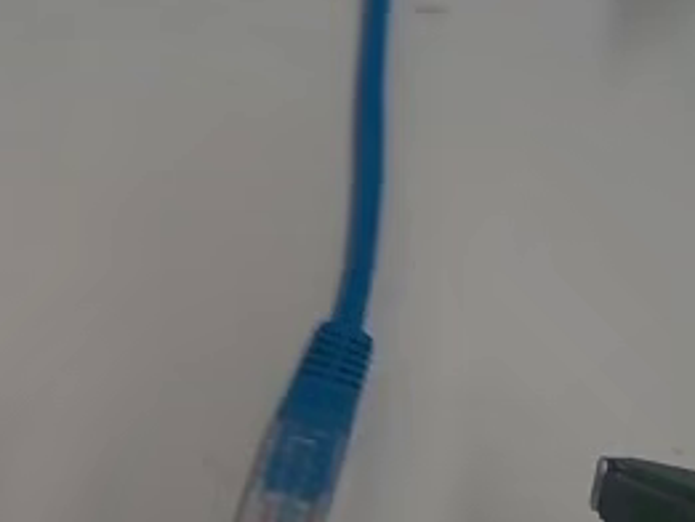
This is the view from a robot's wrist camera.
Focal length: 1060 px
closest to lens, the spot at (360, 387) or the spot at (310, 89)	the spot at (360, 387)
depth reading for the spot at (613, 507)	10.3 centimeters
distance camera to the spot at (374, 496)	15.6 centimeters
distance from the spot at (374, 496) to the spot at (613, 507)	5.8 centimeters
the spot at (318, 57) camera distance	21.8 centimeters
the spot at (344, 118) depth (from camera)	20.7 centimeters
